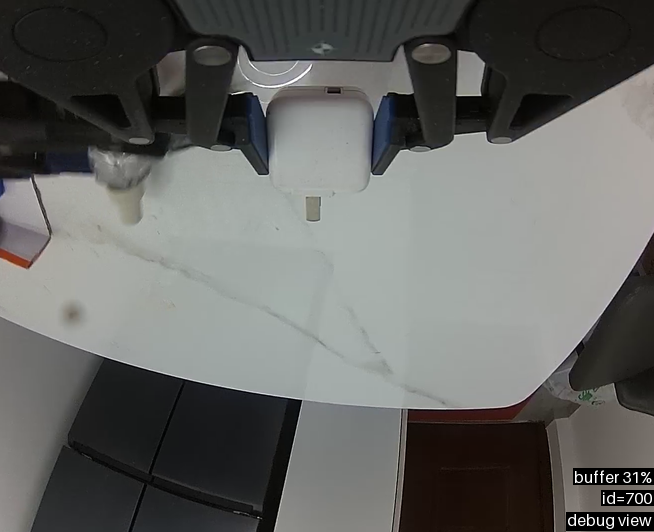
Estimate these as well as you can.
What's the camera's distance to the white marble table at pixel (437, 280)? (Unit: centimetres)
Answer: 29.7
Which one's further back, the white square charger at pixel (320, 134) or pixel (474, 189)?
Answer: pixel (474, 189)
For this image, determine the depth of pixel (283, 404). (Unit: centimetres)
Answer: 125.0
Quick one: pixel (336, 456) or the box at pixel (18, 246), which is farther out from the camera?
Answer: pixel (336, 456)
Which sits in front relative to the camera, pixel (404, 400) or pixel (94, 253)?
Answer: pixel (94, 253)
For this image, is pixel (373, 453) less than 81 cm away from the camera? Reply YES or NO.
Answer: NO.
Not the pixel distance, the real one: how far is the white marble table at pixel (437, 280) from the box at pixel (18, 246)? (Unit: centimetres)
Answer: 44.6
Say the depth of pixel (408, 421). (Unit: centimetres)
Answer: 199.2
